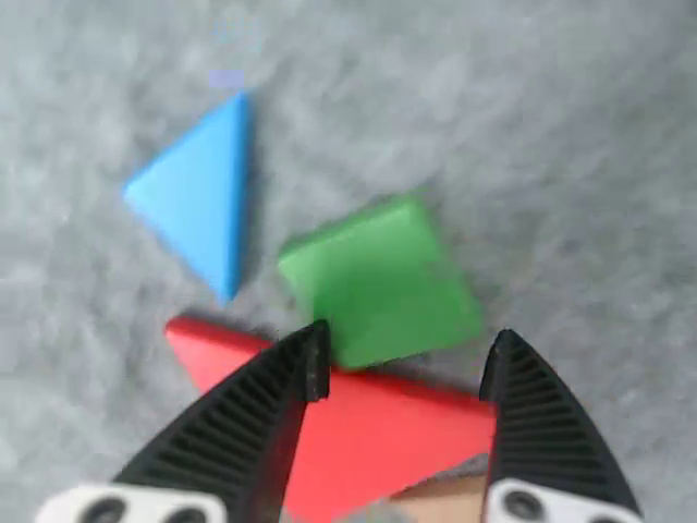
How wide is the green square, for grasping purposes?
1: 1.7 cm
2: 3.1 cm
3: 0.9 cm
2
